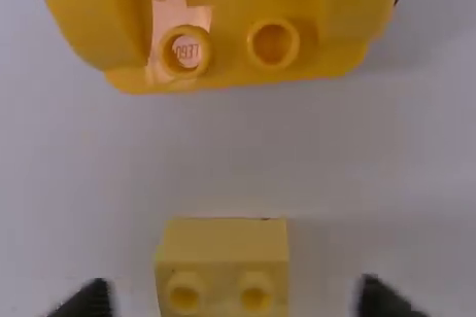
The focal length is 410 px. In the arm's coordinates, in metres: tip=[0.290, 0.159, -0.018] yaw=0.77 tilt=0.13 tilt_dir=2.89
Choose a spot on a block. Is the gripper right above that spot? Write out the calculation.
Block: pixel (222, 269)
Where the gripper would land: (233, 298)
Error right in the picture ≈ -0.002 m
Error up in the picture ≈ 0.010 m
Picture right, in the arm's axes = (cos(yaw), sin(yaw)) = (cos(0.77), sin(0.77)) = (0.718, 0.696)
Picture up, in the arm's axes = (-sin(yaw), cos(yaw)) = (-0.696, 0.718)
Move = error right × picture right + error up × picture up = -0.002 × (0.718, 0.696) + 0.010 × (-0.696, 0.718) = (-0.008, 0.006) m
New position = tip + move = (0.290, 0.159) + (-0.008, 0.006) = (0.282, 0.165) m
Distance to move = √((-0.008)² + 0.006²) = 0.010 m
Lined up (within 0.02 m)? 0.010 < 0.02, so yes
